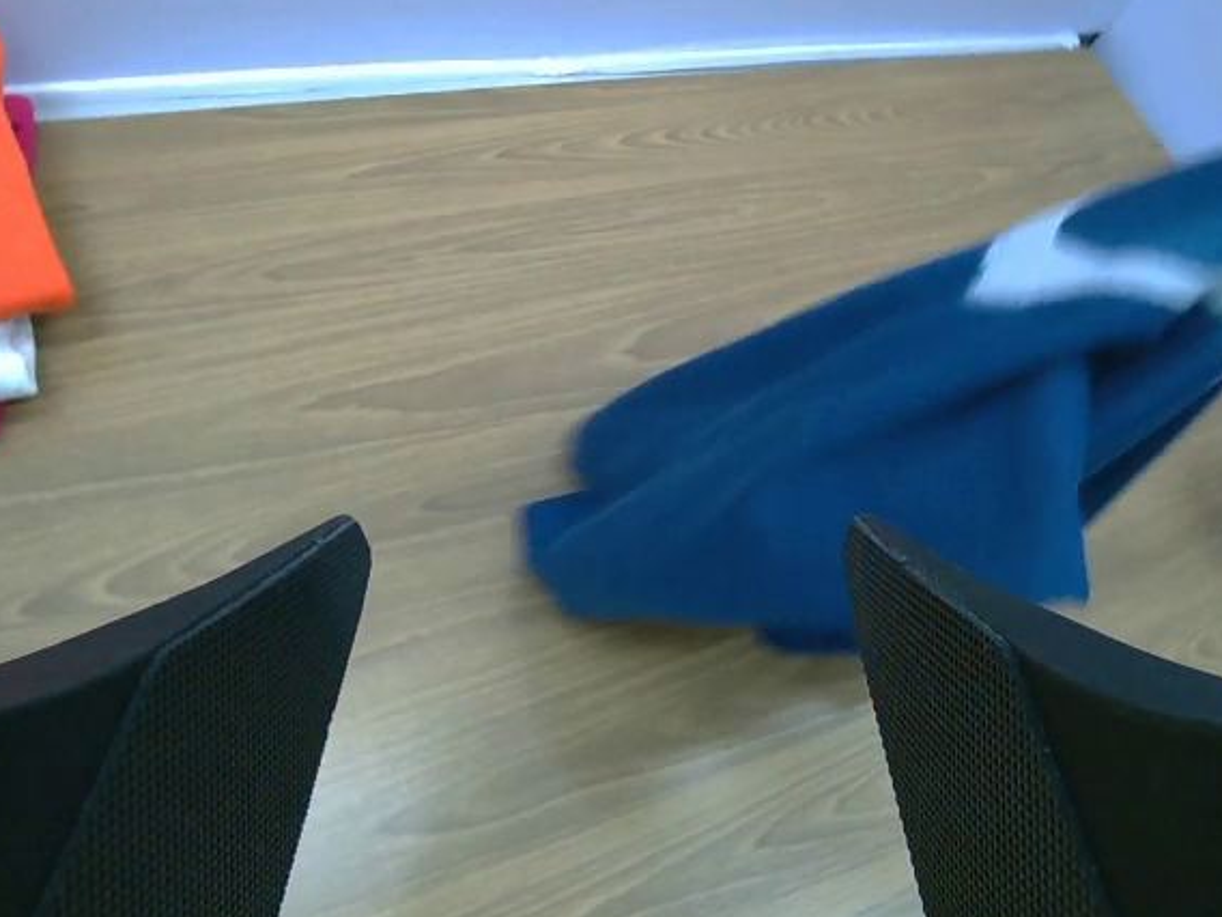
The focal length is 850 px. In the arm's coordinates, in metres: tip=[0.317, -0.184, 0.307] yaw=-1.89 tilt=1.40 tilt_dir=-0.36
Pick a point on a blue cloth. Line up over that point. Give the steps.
Blue cloth: pixel (1040, 427)
Where the gripper would land: (489, 775)
Error right in the image ≈ 0.143 m
Error up in the image ≈ 0.070 m
Image right, in the arm's axes = (cos(yaw), sin(yaw)) = (cos(-1.89), sin(-1.89)) = (-0.314, -0.949)
Image up, in the arm's axes = (-sin(yaw), cos(yaw)) = (0.949, -0.314)
Move = error right × image right + error up × image up = 0.143 × (-0.314, -0.949) + 0.070 × (0.949, -0.314) = (0.022, -0.158) m
Target = tip + move = (0.317, -0.184) + (0.022, -0.158) = (0.339, -0.342) m
Length of the move = √(0.022² + (-0.158)²) = 0.160 m
Already lined up (within 0.02 m)? 0.160 ≥ 0.02, so no
